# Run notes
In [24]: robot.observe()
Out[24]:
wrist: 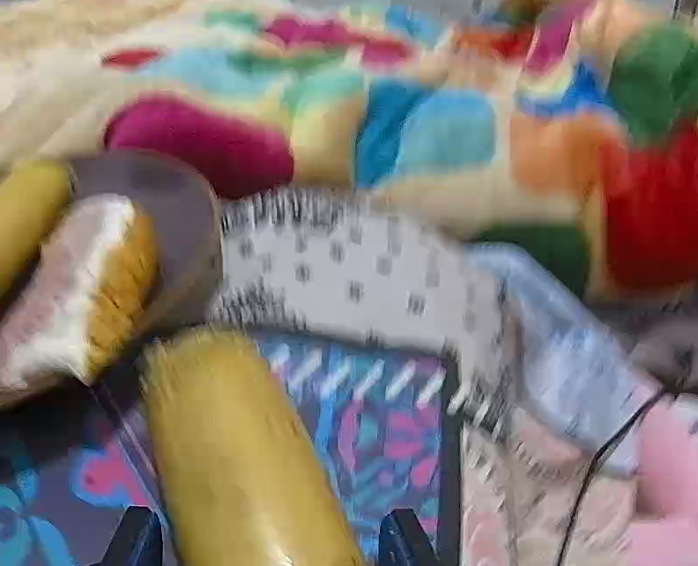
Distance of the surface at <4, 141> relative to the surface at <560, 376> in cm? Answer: 51.6 cm
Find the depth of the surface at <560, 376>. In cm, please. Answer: 33.7 cm
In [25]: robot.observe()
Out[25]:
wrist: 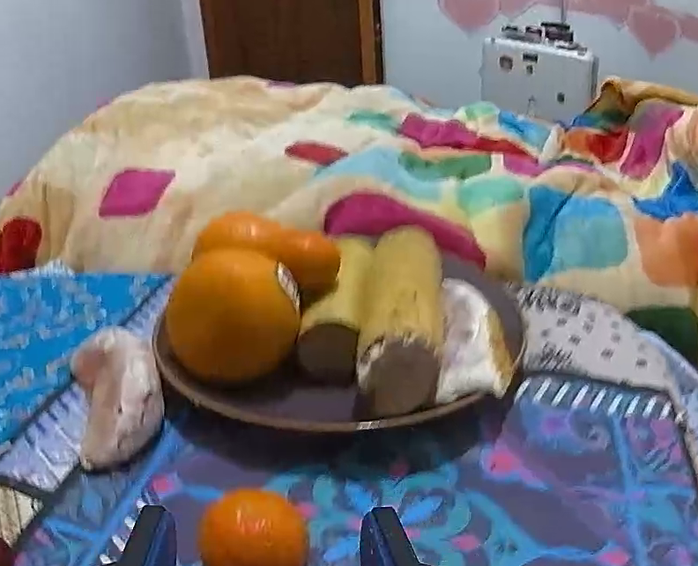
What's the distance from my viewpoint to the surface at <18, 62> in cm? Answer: 144.9 cm
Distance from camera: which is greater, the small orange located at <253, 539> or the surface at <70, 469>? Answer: the surface at <70, 469>
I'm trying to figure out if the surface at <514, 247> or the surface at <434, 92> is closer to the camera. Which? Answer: the surface at <514, 247>
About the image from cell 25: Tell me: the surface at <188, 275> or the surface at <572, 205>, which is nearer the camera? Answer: the surface at <188, 275>
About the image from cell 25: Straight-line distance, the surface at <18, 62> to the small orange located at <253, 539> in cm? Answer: 185.2 cm
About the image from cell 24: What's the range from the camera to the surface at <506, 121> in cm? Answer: 45.9 cm
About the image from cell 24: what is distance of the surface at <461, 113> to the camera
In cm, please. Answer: 46.7 cm
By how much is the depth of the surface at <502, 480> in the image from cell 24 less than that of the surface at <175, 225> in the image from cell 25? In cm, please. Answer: 41.7 cm
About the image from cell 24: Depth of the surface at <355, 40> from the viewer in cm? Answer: 80.6 cm
